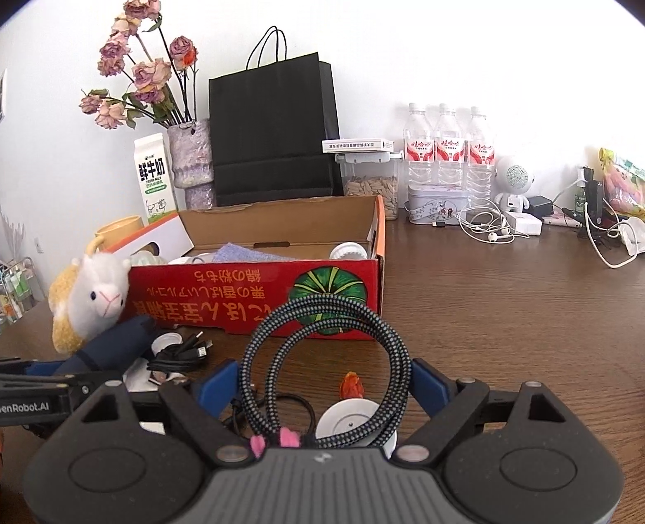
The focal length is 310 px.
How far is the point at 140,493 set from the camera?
3.5 cm

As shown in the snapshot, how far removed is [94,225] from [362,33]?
3.536 feet

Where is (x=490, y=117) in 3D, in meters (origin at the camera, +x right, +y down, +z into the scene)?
(0.346, -0.311, 0.523)

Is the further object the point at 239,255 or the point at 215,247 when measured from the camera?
the point at 215,247

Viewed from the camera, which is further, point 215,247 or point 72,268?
point 215,247

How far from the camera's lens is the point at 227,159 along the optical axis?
23.40 inches

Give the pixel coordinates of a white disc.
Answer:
(348, 422)

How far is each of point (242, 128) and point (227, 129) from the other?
3.3 cm

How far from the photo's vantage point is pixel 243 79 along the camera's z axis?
20.83 inches

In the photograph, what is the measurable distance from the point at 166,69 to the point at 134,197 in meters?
0.480

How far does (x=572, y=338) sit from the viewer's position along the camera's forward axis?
201 millimetres

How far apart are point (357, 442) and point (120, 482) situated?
90 millimetres

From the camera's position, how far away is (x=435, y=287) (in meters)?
0.309

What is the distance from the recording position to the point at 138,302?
26.5 cm

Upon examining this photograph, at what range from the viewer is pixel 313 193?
0.574m

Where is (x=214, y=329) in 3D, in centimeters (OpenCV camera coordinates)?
(-10.0, 6.1, 26.7)

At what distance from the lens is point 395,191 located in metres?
0.532

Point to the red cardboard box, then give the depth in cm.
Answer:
(225,294), 23.9 cm

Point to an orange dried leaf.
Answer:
[351, 385]

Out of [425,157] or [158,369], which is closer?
[158,369]
